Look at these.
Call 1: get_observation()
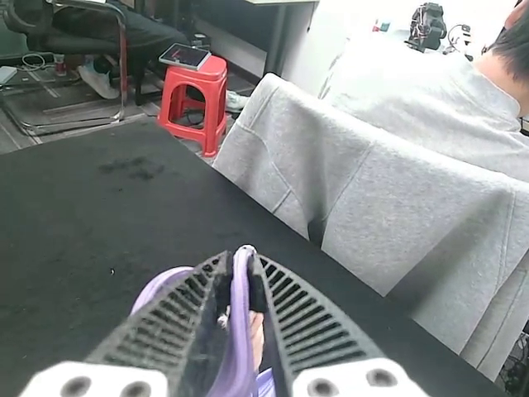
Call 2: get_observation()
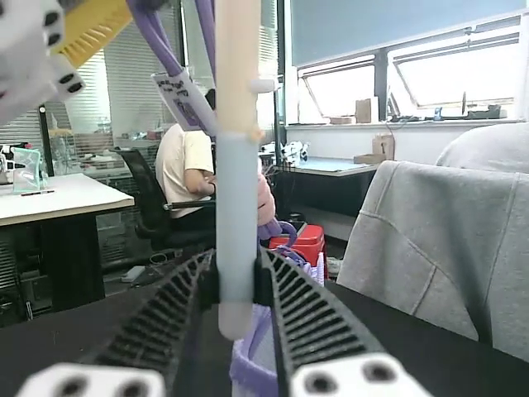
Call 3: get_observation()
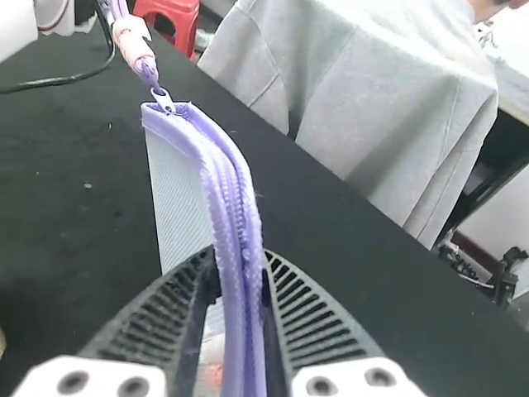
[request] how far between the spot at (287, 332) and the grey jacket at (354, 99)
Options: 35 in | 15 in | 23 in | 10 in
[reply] 23 in
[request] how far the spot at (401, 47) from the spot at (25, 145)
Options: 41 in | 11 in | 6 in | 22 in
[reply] 22 in
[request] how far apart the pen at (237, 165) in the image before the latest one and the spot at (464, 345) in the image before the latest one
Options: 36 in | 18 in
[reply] 18 in
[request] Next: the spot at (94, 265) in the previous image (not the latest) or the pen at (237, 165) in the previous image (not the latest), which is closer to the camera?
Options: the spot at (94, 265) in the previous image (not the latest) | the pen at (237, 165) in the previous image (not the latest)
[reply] the pen at (237, 165) in the previous image (not the latest)
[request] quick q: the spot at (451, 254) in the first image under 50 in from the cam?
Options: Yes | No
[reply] Yes
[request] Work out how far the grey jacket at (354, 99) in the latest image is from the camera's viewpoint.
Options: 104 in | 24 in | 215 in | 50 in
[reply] 24 in
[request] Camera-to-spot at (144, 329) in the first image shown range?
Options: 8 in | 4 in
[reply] 4 in
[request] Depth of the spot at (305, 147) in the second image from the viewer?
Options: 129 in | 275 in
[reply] 129 in
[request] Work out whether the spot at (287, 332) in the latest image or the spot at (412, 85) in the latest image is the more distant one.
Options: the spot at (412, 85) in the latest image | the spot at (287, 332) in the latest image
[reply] the spot at (412, 85) in the latest image
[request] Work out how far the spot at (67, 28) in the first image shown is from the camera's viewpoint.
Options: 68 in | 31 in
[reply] 68 in
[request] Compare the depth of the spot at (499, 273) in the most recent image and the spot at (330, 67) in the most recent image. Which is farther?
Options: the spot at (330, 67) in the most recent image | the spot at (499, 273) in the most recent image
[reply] the spot at (499, 273) in the most recent image
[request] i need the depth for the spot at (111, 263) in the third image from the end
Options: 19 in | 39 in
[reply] 19 in
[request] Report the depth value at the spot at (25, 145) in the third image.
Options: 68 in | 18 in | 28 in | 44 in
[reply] 18 in
